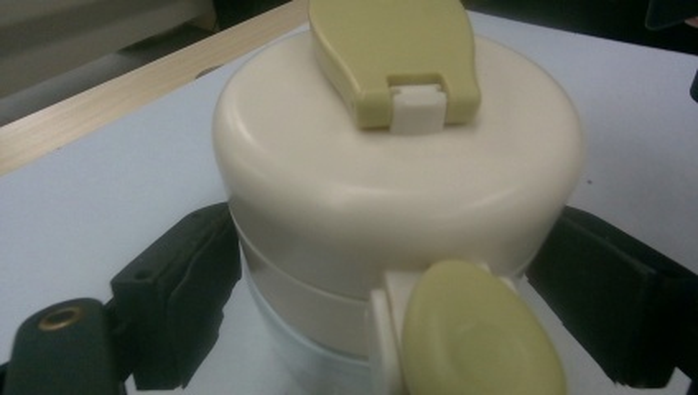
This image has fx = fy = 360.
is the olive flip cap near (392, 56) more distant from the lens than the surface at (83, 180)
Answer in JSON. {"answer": false}
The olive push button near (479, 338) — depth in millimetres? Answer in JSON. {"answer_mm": 40}
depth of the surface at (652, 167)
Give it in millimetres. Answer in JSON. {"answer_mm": 231}
